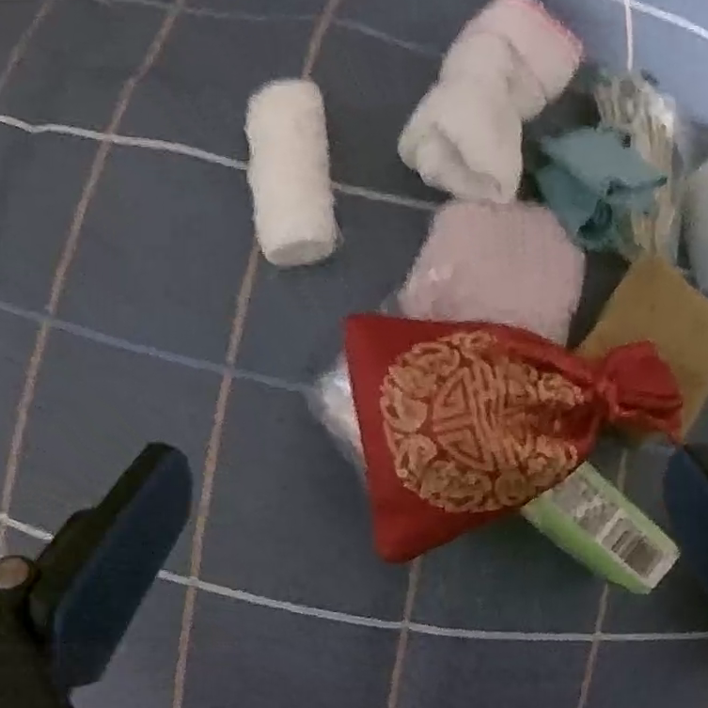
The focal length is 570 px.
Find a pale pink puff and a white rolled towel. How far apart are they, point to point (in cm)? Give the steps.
Pale pink puff: pixel (499, 270), depth ≈ 23.0 cm
White rolled towel: pixel (292, 176), depth ≈ 23.2 cm
Gap in the image plane ≈ 9.4 cm
Depth gap = 23.2 - 23.0 = 0.2 cm
Straight-line distance = √(gap in the image plane² + depth gap²) = √(9.4² + 0.2²) = 9.4 cm
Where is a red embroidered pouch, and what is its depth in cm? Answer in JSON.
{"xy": [490, 425], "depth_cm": 17.2}
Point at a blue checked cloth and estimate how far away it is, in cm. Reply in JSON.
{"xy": [86, 96], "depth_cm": 25.1}
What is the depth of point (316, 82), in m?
0.274
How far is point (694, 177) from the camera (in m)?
0.263
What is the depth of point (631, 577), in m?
0.185
